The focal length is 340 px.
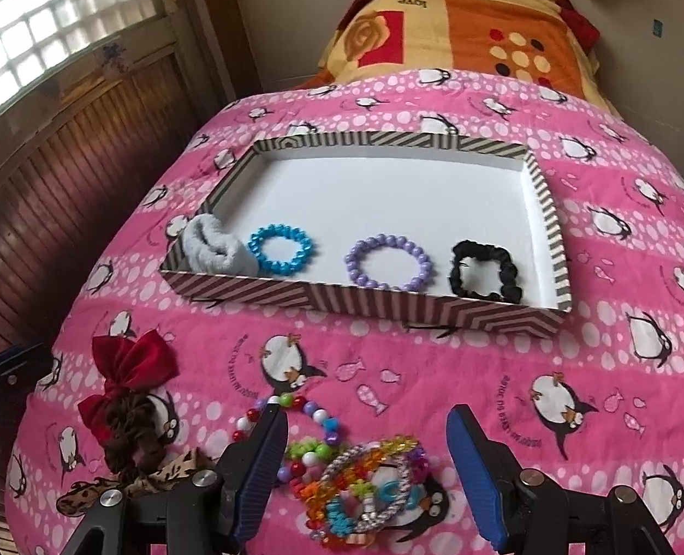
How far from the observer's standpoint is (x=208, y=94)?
27.27 inches

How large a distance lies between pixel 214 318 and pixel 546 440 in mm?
264

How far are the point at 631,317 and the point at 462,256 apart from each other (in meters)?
0.159

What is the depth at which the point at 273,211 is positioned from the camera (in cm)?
34.4

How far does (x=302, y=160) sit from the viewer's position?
1.318ft

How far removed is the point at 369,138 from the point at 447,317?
0.796 feet

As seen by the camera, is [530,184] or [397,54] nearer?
[530,184]

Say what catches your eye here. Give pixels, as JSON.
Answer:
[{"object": "beaded bracelets", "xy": [354, 484]}]

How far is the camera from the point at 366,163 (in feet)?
1.227

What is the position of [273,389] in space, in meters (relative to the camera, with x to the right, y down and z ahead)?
(-0.048, 0.076, 0.218)

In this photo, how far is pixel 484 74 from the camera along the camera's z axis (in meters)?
0.434

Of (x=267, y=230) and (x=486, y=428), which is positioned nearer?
(x=486, y=428)

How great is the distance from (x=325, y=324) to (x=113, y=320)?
231 mm

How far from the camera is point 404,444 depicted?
0.511 ft

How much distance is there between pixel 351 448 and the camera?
17.5cm

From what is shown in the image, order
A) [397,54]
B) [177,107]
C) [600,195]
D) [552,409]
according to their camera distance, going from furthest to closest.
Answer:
1. [177,107]
2. [397,54]
3. [600,195]
4. [552,409]

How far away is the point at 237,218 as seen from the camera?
34.8cm

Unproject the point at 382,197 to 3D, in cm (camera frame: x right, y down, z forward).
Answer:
(3.9, -8.0, 32.8)
